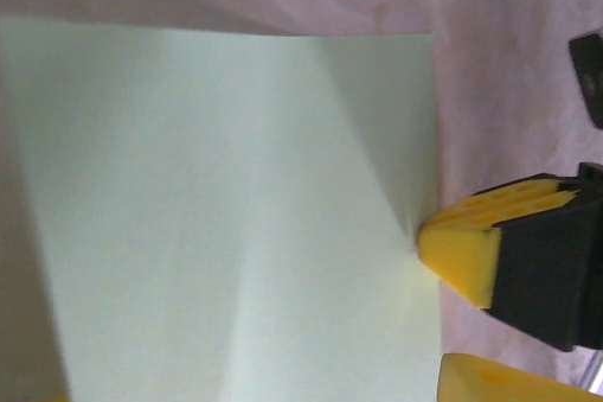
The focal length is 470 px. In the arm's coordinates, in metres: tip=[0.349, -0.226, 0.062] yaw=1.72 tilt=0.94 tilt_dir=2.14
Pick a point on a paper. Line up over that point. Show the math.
Paper: at (233, 189)
Going straight down, the gripper lands at: (206, 325)
Error right in the picture ≈ 0.010 m
Error up in the picture ≈ 0.035 m
Picture right, in the arm's axes = (cos(yaw), sin(yaw)) = (cos(1.72), sin(1.72)) = (-0.149, 0.989)
Picture up, in the arm's axes = (-sin(yaw), cos(yaw)) = (-0.989, -0.149)
Move = error right * picture right + error up * picture up = 0.010 * (-0.149, 0.989) + 0.035 * (-0.989, -0.149) = (-0.036, 0.005) m
New position = tip + move = (0.349, -0.226) + (-0.036, 0.005) = (0.313, -0.221) m
Distance to move = sqrt((-0.036)^2 + 0.005^2) = 0.036 m
Already lined up (within 0.02 m)? 0.036 >= 0.02, so no
